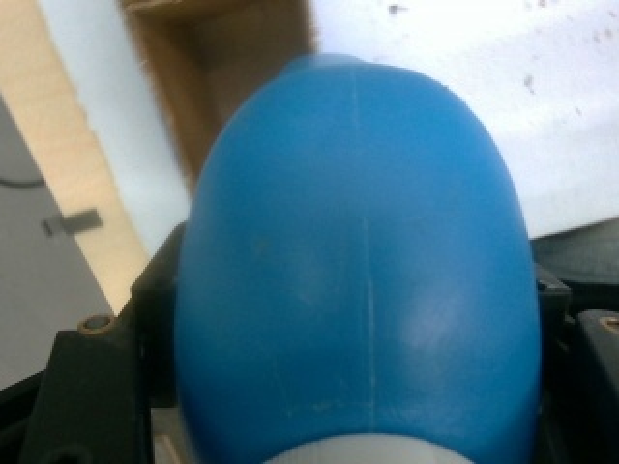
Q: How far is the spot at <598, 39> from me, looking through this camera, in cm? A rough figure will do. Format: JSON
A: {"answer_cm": 39}
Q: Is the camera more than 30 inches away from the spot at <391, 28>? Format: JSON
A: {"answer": false}
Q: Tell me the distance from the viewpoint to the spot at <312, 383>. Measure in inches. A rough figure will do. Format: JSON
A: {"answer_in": 2}
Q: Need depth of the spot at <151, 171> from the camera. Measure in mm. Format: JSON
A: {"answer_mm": 420}
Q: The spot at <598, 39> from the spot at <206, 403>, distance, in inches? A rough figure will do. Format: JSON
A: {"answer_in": 18}
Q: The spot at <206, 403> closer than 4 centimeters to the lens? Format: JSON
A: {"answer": false}
